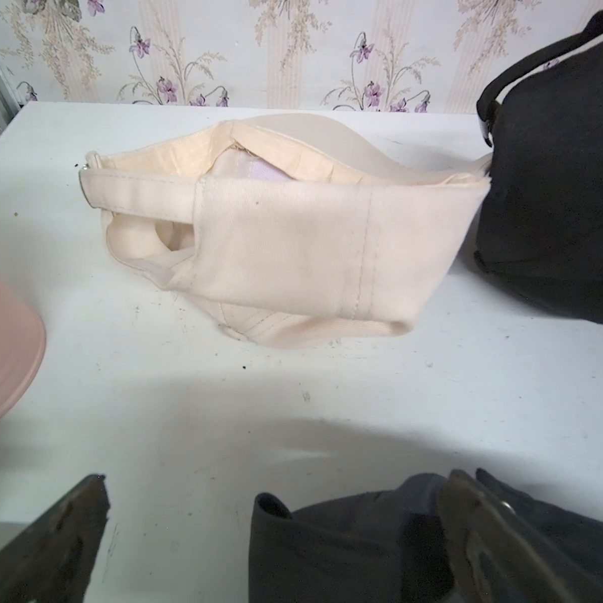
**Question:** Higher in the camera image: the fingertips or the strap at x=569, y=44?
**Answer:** The strap at x=569, y=44.

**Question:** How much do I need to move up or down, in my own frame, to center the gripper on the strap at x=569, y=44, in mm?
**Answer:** up 118

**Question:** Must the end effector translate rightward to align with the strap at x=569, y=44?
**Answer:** Yes.

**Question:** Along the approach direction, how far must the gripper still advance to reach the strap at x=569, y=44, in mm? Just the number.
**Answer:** 144

